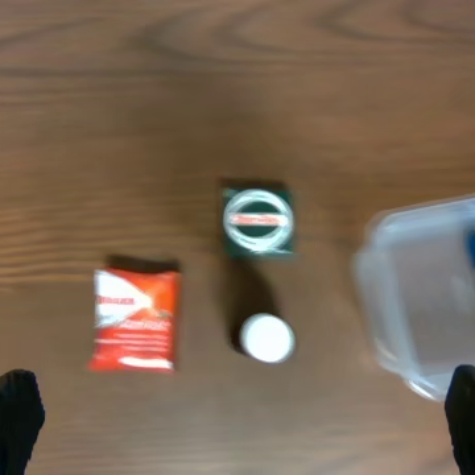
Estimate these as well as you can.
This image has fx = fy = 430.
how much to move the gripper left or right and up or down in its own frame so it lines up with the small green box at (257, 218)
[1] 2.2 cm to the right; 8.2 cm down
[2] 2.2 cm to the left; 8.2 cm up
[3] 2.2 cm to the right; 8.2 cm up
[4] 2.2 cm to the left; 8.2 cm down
1
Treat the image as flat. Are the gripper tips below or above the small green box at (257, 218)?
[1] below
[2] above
1
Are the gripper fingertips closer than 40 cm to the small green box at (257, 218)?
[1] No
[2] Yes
2
